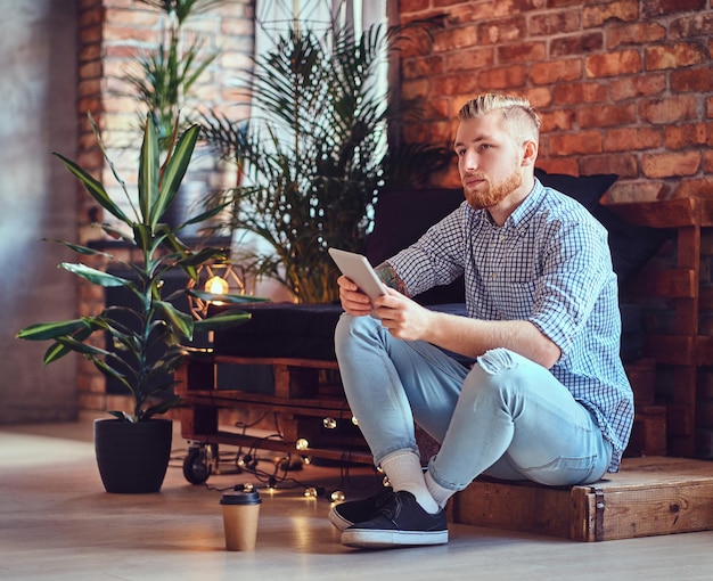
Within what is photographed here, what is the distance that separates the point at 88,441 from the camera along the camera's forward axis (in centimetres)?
578

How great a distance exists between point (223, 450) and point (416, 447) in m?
2.45

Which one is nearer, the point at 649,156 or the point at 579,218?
the point at 579,218

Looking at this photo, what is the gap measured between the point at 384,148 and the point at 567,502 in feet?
8.35

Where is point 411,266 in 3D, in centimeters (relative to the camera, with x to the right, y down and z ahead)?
(15, -6, 358)

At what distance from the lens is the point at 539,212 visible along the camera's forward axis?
3.35 metres

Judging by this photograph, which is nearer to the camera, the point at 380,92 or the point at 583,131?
the point at 583,131

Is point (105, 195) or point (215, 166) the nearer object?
point (105, 195)

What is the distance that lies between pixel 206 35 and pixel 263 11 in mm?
441

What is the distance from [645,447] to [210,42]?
3442mm

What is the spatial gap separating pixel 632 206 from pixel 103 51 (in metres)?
3.11

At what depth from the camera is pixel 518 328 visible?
10.2 feet

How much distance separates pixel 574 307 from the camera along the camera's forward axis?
3107 millimetres

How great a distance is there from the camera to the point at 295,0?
618cm

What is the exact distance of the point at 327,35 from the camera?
18.0 feet

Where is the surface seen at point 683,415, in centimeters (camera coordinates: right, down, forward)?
(103, 39, 429)

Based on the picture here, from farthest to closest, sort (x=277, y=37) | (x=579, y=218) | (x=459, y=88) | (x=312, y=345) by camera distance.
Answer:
1. (x=277, y=37)
2. (x=459, y=88)
3. (x=312, y=345)
4. (x=579, y=218)

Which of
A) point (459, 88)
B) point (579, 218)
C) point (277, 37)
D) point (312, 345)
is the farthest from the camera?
point (277, 37)

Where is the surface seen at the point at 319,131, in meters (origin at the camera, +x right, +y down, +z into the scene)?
(-0.15, -0.62, 5.32)

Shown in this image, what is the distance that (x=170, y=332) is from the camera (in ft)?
14.1

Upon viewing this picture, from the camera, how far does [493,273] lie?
3420mm

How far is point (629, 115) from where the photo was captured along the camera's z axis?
4.57 meters

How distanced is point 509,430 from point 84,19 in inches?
170
